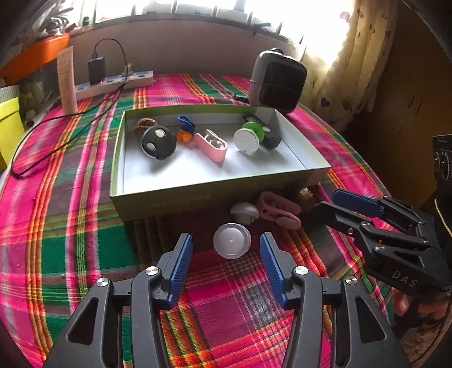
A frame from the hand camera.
Q1. After rotating the picture half a turn, is the black disc on the left or right of the white round cap at (232, 241)?
A1. Right

Q2. To line the white round cap at (232, 241) up vertically with the black disc in the picture, must the white round cap at (232, 241) slide to the left?
A2. Yes

Q3. Does the left side of the frame lie nearer to the walnut than the right side does?
A3. No

Q4. Suppose the image is rotated 180 degrees. Which of the white knob or the black disc would end up nearer the bottom edge?
A4. The black disc

Q5. Sliding the walnut straight sideways out of the frame, which way is the shorter trip, right or left?
A5. Right

